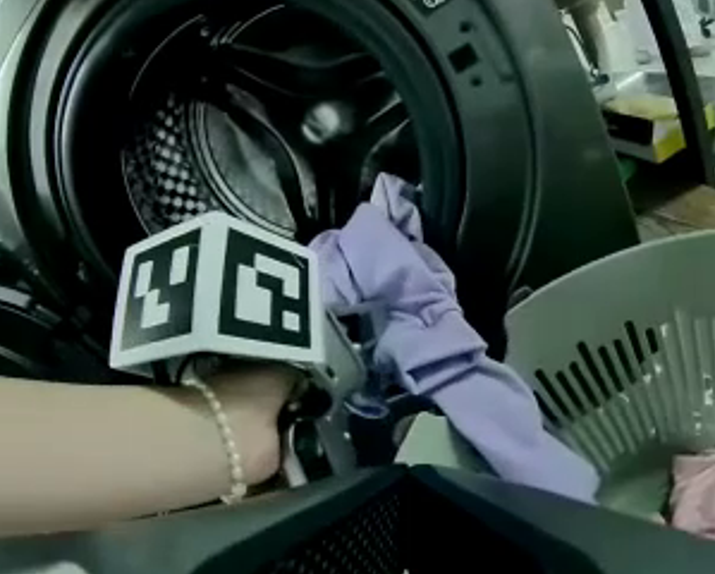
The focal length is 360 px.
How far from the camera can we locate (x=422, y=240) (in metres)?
0.308

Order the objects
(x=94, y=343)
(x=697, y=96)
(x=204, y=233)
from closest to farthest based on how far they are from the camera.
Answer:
(x=204, y=233)
(x=94, y=343)
(x=697, y=96)

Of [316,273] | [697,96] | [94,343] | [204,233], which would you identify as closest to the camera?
[204,233]

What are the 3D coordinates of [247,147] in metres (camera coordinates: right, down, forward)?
(-0.224, -0.278, 0.700)

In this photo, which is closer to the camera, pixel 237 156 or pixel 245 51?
pixel 245 51

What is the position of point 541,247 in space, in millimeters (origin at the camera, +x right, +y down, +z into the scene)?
(159, -36, 288)

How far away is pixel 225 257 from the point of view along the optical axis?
6.10 inches

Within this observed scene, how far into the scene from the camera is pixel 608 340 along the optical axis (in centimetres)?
23.3

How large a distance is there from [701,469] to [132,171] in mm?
689

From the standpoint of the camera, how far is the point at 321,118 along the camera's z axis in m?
0.666

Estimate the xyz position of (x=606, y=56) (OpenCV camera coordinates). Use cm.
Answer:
(70.3, -69.4, 80.3)

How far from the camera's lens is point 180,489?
14.8 cm

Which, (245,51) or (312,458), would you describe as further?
(245,51)

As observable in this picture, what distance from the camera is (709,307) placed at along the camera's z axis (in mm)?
179

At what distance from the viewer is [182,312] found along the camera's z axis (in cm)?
14.5

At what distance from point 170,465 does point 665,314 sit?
0.314 meters

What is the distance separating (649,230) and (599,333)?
0.511m

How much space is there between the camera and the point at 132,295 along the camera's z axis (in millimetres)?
163

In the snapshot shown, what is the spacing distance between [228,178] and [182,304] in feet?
2.191

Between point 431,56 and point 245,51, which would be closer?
point 431,56

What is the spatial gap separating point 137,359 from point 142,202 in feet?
1.072

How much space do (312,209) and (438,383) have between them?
598 mm

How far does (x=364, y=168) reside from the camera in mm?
713
